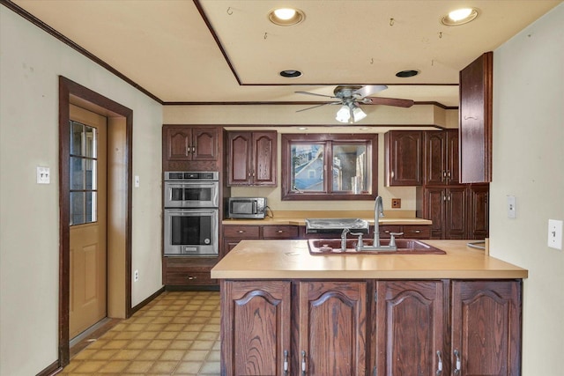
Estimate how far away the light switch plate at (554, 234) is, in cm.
156.2
